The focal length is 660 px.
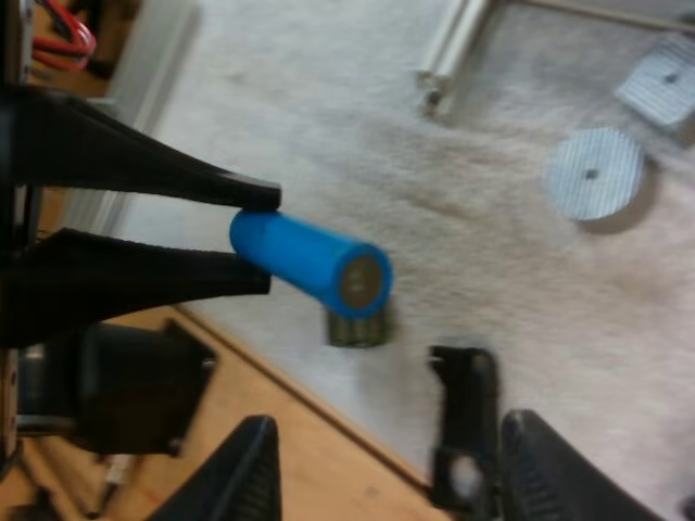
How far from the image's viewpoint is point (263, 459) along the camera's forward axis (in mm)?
101

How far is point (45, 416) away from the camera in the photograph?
0.427 m

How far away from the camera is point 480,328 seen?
391mm

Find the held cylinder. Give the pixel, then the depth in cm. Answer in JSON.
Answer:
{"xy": [308, 264], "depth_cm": 16.0}

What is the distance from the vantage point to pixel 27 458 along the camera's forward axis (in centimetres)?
65.5

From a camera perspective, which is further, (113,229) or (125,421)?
(113,229)

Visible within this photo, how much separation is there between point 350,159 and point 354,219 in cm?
4.8

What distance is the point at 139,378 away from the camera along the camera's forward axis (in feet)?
1.596

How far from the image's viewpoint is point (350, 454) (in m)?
0.430

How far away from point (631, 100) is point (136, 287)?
266 mm

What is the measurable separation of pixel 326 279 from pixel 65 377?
35.3 centimetres

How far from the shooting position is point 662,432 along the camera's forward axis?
0.320m

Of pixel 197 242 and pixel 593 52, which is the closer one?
pixel 593 52

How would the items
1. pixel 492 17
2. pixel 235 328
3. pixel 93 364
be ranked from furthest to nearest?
pixel 235 328 → pixel 93 364 → pixel 492 17

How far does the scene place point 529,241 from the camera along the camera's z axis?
0.384m

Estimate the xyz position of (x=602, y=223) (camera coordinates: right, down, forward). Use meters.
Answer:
(0.126, -0.024, 0.340)

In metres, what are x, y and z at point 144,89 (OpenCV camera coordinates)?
(-0.208, -0.180, 0.658)

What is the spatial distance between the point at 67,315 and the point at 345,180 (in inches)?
12.66
